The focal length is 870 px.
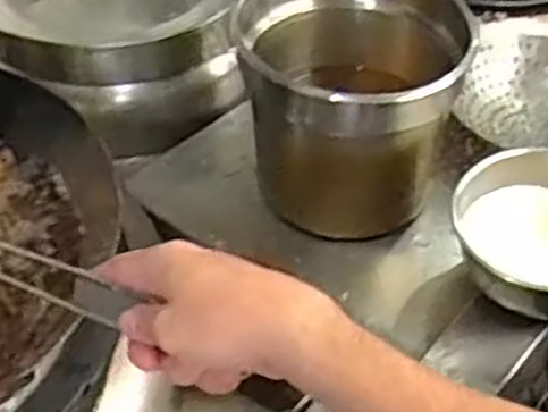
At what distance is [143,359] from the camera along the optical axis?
1.543ft

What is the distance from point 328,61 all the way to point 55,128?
0.271 meters

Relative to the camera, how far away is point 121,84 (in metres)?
1.034

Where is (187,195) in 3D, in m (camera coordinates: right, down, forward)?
(-0.089, -0.010, 0.962)

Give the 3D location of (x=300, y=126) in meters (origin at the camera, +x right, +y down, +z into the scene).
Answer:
(0.026, -0.074, 0.825)

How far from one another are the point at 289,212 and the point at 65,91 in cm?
30.7

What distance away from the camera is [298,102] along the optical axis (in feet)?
2.661

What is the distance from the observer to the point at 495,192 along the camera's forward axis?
804 mm

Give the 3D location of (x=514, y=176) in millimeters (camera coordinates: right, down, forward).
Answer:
(232, -29, 819)

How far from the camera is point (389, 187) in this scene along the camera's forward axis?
850mm

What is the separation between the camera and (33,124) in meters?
0.802

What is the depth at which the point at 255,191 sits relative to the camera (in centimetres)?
94.0

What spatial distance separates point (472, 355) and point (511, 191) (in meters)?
0.161

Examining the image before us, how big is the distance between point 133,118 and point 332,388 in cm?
70.6

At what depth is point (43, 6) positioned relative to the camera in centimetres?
110.4

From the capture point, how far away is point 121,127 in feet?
3.500

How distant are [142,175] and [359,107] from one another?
0.979 ft
